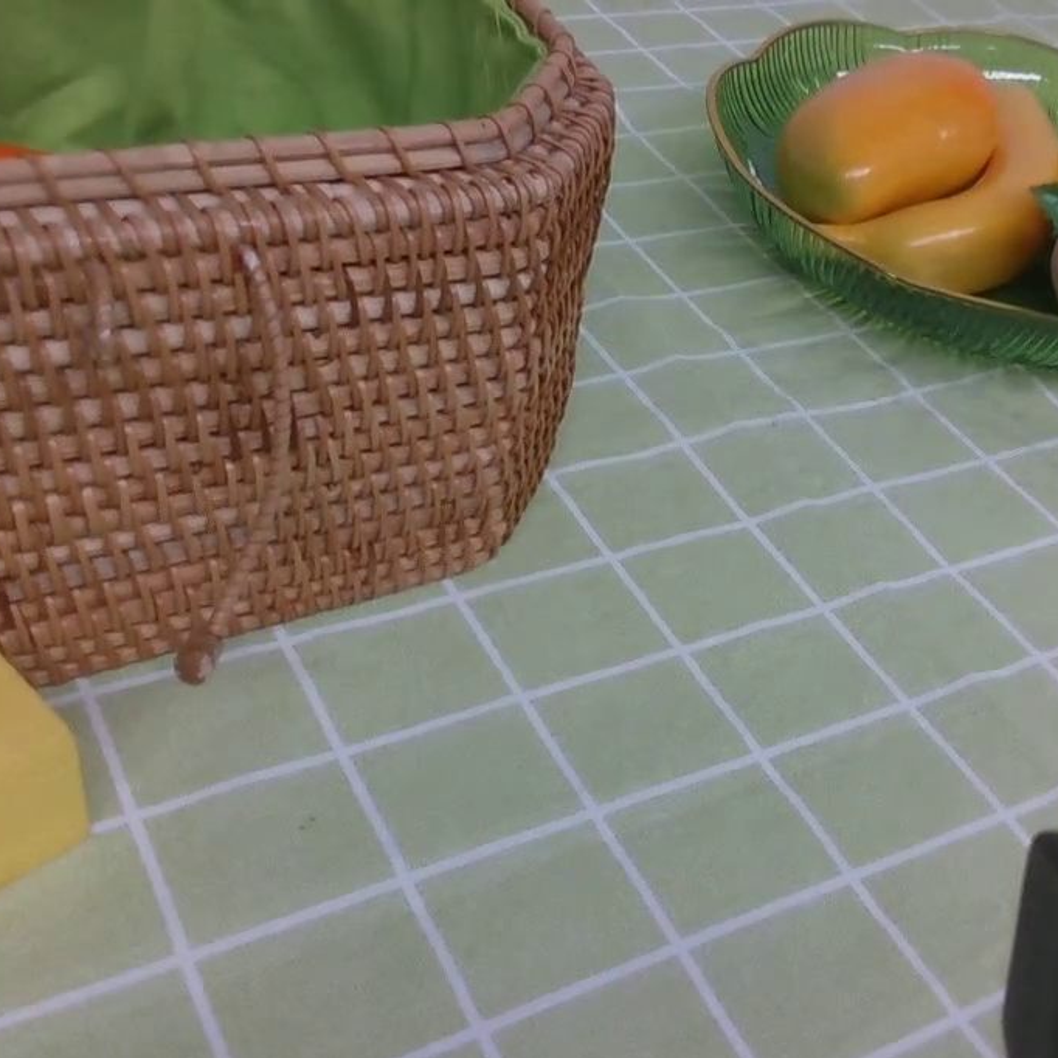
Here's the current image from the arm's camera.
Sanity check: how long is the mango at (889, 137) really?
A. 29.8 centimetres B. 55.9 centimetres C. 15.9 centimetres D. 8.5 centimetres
D
